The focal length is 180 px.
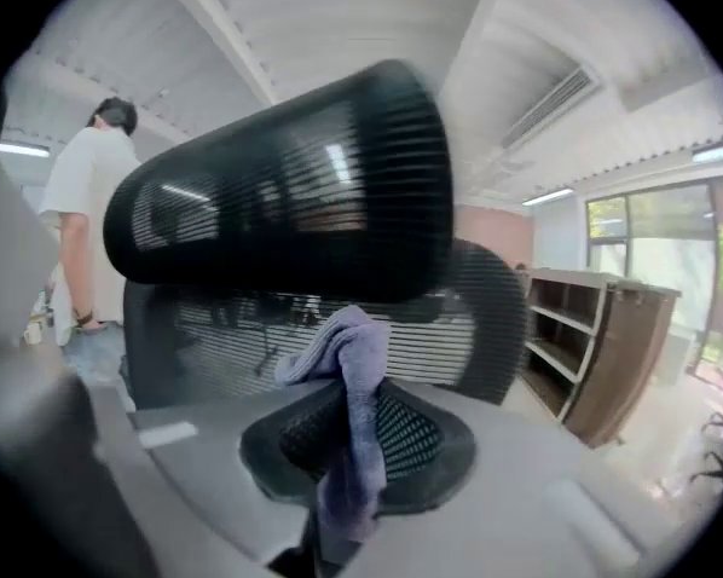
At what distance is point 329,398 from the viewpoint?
84mm

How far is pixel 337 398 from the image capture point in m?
0.090

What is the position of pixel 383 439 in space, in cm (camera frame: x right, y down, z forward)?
(1.2, 8.6, 8.7)

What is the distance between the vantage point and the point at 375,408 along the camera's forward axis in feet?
0.305

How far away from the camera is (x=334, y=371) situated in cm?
9.8

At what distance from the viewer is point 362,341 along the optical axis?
9.4 centimetres

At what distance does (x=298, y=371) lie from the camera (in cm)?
9.9

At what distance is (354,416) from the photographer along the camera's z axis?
9.2cm

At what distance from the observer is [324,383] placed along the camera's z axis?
3.61 inches

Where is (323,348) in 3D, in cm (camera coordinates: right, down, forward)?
(-2.1, 3.3, 9.7)

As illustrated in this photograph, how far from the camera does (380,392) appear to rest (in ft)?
0.304
